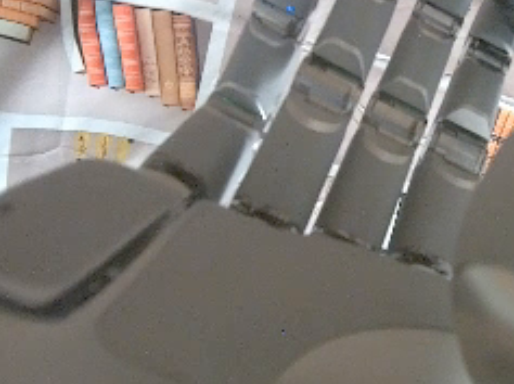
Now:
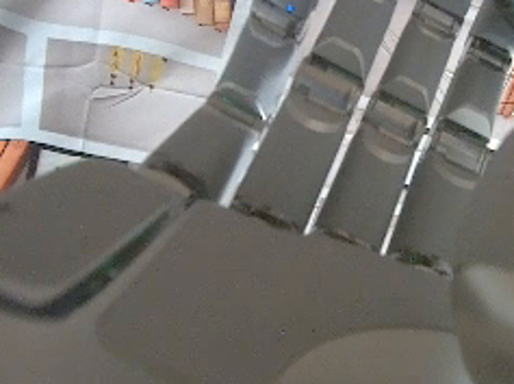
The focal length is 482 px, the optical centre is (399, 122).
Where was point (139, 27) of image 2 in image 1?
[105, 111]
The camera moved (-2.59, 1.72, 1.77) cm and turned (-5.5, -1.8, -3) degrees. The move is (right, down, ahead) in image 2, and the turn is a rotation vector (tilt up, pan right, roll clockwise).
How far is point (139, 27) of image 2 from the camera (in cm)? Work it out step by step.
Match in image 1: (105, 111)
Lens distortion: small, but non-square pixels can throw off triangulation
Depth by eye ≈ 56.4 cm
